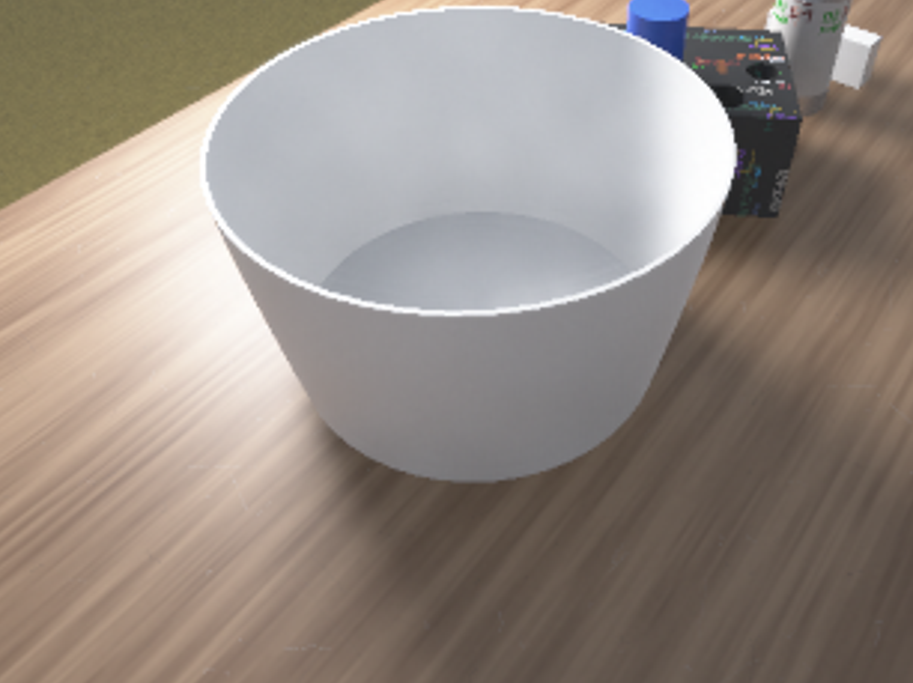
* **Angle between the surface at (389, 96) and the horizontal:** 82°
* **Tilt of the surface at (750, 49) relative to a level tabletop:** 1°
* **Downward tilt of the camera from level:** 47°
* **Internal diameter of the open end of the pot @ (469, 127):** 21 centimeters
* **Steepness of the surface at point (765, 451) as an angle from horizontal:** 0°
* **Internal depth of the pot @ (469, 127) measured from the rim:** 11 centimeters
